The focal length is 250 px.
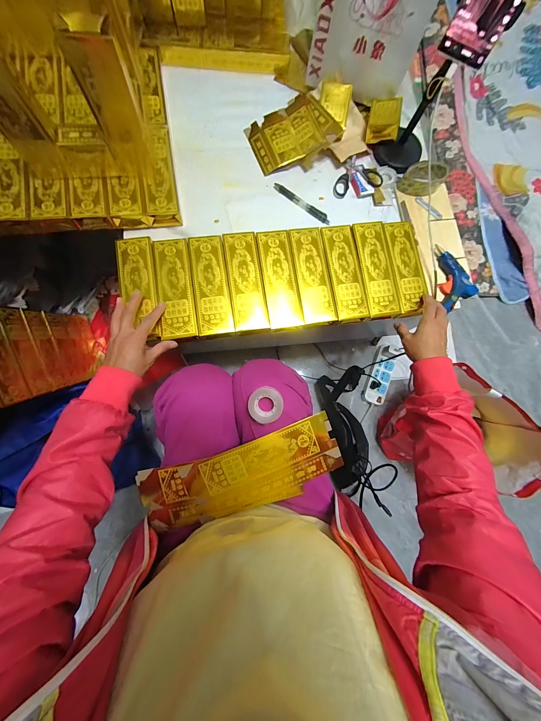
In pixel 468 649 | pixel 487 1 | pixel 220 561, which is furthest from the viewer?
pixel 487 1

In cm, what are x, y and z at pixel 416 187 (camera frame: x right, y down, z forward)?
(31.2, -36.9, 54.3)

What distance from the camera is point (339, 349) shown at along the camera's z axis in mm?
887

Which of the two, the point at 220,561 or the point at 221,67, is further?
the point at 221,67

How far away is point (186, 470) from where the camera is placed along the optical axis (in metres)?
0.401

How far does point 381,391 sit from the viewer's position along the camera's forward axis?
2.830 ft

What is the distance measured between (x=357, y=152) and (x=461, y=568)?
28.66 inches

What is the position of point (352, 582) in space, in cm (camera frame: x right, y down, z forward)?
(7.4, 20.2, 23.1)

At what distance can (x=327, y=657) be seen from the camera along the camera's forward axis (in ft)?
0.582

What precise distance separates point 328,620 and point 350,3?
874 mm

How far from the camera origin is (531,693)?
0.477 feet

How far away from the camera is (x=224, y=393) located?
0.424 meters

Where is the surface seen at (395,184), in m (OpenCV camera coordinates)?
(0.278, -0.391, 0.564)

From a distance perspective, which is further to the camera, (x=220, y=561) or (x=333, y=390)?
(x=333, y=390)

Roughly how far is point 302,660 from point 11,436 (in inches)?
31.06

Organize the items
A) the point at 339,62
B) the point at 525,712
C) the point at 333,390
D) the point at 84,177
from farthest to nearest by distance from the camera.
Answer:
the point at 333,390
the point at 339,62
the point at 84,177
the point at 525,712

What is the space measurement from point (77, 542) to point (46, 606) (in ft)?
0.203

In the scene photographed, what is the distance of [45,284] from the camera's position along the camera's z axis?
2.545 ft

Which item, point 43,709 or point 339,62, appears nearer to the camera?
point 43,709

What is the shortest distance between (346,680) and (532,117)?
5.644 feet

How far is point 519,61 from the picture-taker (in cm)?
101.2

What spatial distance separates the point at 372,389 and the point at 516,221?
0.793m

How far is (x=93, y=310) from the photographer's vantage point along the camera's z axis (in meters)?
0.850
